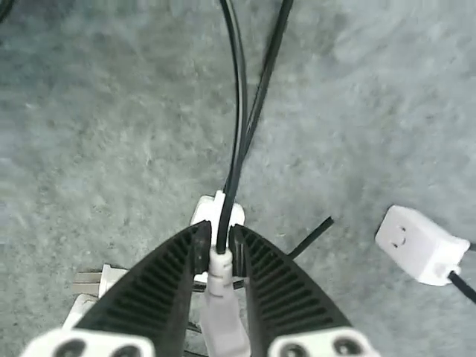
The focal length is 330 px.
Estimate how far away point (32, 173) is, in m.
0.187
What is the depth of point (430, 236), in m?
0.189
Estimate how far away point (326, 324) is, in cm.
8.3
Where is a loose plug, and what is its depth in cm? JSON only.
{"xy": [95, 281], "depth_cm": 20.9}
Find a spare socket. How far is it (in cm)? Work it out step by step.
Pixel: (416, 244)
Edge pixels: (406, 271), (434, 223)
Span in the image = √((434 − 406)² + (271 − 223)²) = 56 px
True span ≈ 3.4 cm
Depth = focal length × true span / span in the image = 330 × 3.4 / 56 = 20.0 cm
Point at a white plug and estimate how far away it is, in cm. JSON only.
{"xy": [219, 298], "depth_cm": 12.8}
